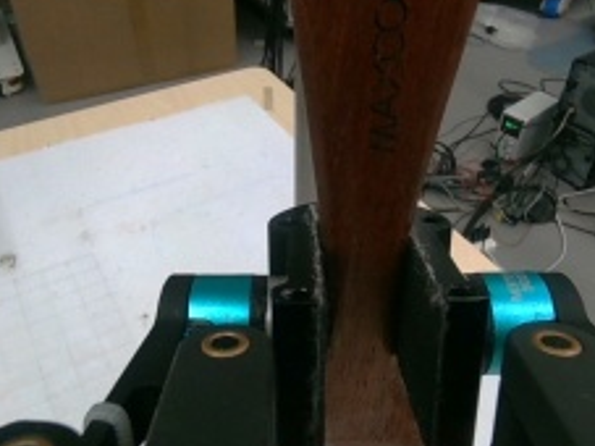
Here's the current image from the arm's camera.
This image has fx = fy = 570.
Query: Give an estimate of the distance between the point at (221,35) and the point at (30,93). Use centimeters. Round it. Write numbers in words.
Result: Seventy-two centimetres.
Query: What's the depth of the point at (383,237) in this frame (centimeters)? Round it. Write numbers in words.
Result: Nine centimetres.
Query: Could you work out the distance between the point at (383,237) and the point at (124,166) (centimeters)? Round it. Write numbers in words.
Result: Sixty-one centimetres.
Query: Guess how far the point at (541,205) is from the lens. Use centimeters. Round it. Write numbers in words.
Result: One hundred sixty-eight centimetres.
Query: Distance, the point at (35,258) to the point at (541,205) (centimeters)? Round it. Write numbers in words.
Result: One hundred fifty centimetres.
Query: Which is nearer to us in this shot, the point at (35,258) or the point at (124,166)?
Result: The point at (35,258).
